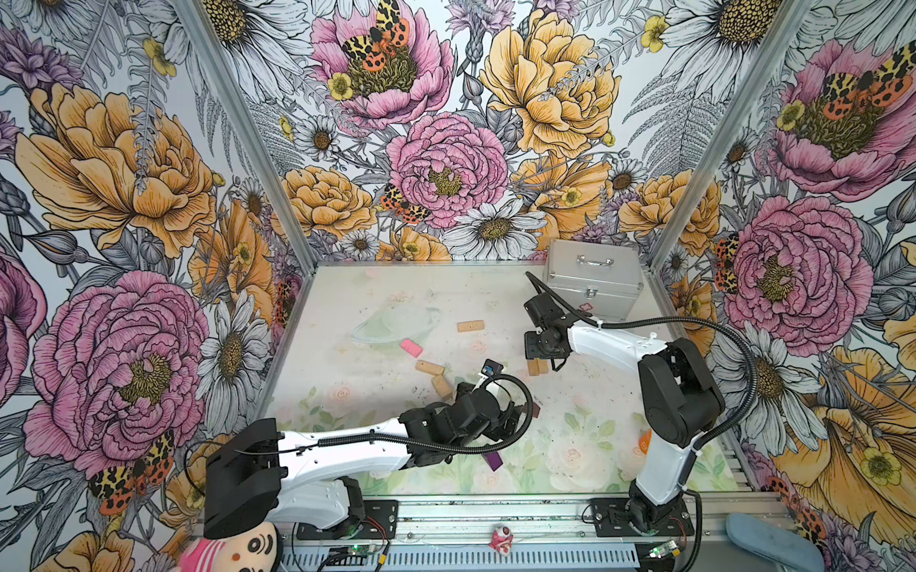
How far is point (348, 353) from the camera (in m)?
1.015
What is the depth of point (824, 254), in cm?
68.5
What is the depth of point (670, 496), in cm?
64.0
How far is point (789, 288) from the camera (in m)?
0.761
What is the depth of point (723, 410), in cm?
51.7
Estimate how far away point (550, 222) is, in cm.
115.7
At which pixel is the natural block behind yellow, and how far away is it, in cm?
(467, 326), 105.9 cm
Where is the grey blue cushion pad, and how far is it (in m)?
(763, 538), 0.710 m
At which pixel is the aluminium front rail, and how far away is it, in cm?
(604, 528), 74.1 cm
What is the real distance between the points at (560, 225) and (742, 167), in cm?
47.4
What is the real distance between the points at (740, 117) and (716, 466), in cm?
82.5
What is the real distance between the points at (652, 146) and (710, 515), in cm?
89.2
